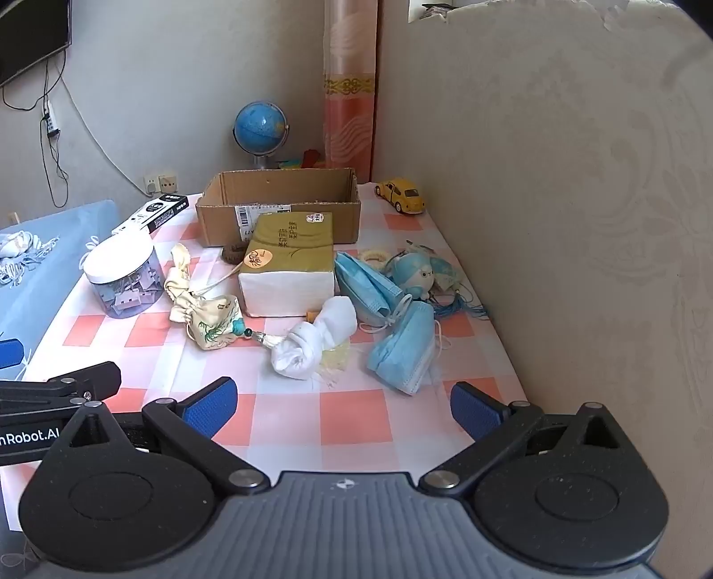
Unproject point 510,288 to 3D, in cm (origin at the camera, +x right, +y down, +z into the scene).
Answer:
(17.7, -1.9, 32.9)

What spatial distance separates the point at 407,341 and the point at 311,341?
8.4cm

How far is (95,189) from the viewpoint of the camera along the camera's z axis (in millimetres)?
1236

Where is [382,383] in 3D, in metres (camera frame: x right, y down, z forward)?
(0.032, 0.070, 0.294)

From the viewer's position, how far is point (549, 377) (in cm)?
26.2

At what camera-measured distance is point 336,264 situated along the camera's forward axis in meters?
0.345

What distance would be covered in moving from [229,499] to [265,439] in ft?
0.704

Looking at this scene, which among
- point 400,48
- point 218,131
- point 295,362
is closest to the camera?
point 295,362

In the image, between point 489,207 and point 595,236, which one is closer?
point 595,236

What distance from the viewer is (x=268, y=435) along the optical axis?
0.821 ft

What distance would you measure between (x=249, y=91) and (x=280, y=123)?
0.252 metres

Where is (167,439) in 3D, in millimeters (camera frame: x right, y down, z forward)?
(-43, 32, 67)

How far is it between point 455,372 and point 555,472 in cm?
26.1

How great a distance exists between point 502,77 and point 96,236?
3.477 ft

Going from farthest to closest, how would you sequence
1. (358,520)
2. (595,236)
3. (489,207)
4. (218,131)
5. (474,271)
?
(218,131) → (474,271) → (489,207) → (595,236) → (358,520)

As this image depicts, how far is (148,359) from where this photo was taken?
302 millimetres

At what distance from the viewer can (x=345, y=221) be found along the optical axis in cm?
44.0

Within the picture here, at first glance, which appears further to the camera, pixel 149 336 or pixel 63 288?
pixel 63 288

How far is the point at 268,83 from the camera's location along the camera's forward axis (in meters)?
1.109

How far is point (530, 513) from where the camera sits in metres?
0.042

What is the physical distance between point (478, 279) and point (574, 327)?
7.02 inches

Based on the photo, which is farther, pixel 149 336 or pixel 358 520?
pixel 149 336

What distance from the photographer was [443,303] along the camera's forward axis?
0.378m
